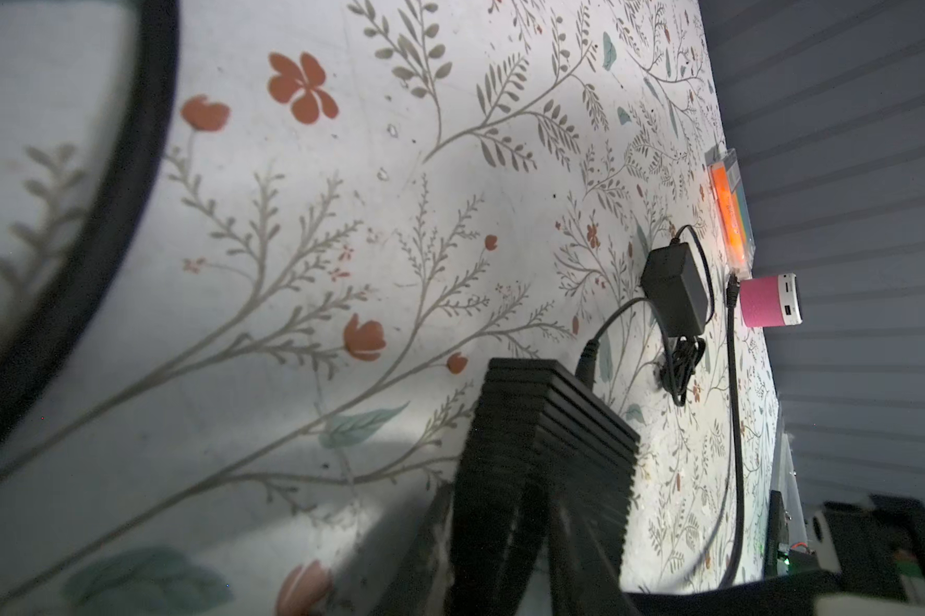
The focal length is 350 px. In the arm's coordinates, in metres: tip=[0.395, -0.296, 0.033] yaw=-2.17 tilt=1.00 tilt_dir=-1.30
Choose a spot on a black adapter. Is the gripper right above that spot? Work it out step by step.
Black adapter: pixel (673, 286)
Spot straight below the gripper: (497, 506)
Error right in the image ≈ 0.154 m
Error up in the image ≈ 0.087 m
Image right, in the arm's axes = (cos(yaw), sin(yaw)) = (cos(-2.17), sin(-2.17)) = (-0.564, -0.826)
Image up, in the arm's axes = (-sin(yaw), cos(yaw)) = (0.826, -0.564)
Move = error right × image right + error up × image up = 0.154 × (-0.564, -0.826) + 0.087 × (0.826, -0.564) = (-0.015, -0.176) m
New position = tip + move = (0.395, -0.296) + (-0.015, -0.176) = (0.380, -0.472) m
Length of the move = √((-0.015)² + (-0.176)²) = 0.177 m
Lined up (within 0.02 m)? 0.177 ≥ 0.02, so no
